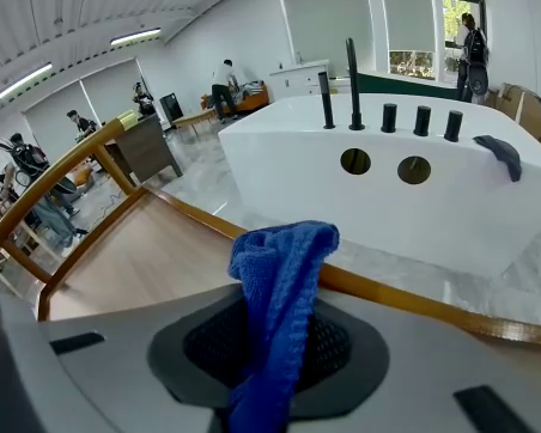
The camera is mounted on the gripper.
Query: ok so the spot at (169, 115) and the spot at (423, 266), which one is further away from the camera in this shot
Result: The spot at (169, 115).
Query: Is the spot at (302, 185) or is the spot at (141, 197) the farther one from the camera?
Result: The spot at (302, 185).
Query: Tell me the distance from the viewpoint to the spot at (205, 49).
Result: 312 cm.
Query: Find the depth of the spot at (177, 158).
Result: 246 cm.
Query: Tell me how far it is between the spot at (206, 46) and the spot at (423, 266).
Result: 525 cm.
Query: Find the depth of the spot at (206, 46).
Result: 304 cm.
Query: How far does the spot at (169, 115) sit from the spot at (205, 49)?
Result: 202 cm.
